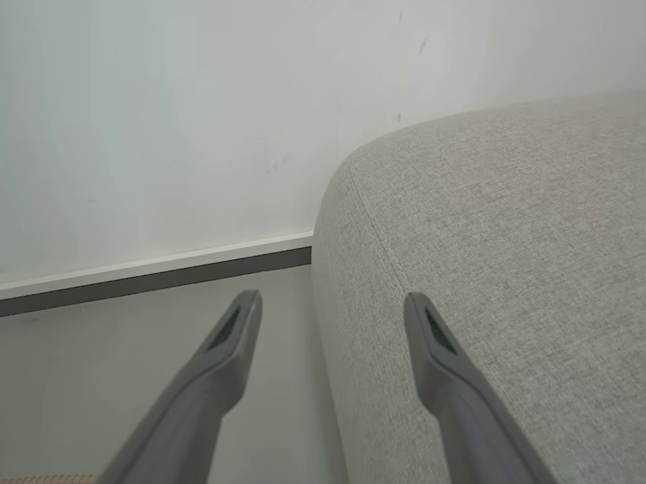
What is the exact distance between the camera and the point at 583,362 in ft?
0.404

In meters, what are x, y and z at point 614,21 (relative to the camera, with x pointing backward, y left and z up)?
(-0.514, -0.417, 0.318)

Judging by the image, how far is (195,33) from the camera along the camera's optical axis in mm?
464

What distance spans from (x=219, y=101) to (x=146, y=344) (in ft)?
1.277

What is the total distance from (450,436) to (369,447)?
0.128m

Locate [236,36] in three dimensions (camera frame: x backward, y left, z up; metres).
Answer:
(-0.472, 0.107, 0.253)

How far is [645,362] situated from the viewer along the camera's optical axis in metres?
0.115

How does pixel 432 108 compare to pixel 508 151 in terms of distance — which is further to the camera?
pixel 432 108

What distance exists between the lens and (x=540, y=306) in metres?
0.145

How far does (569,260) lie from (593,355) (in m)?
0.048

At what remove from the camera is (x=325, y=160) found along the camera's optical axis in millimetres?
584

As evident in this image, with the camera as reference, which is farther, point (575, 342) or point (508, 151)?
point (508, 151)

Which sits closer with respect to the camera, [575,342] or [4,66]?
[575,342]

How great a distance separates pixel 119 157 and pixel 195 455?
0.563 m

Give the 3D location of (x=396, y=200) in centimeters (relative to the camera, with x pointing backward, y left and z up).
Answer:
(-23.7, -4.7, 2.7)

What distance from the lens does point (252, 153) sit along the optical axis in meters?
0.560

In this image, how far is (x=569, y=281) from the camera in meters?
0.148

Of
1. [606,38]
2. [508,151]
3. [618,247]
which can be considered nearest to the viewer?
[618,247]

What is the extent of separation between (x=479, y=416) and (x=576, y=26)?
25.69 inches

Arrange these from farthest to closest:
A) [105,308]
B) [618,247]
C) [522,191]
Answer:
[105,308]
[522,191]
[618,247]

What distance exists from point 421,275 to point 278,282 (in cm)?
50.8

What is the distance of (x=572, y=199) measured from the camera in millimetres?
184

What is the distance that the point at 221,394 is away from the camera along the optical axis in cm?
7.9
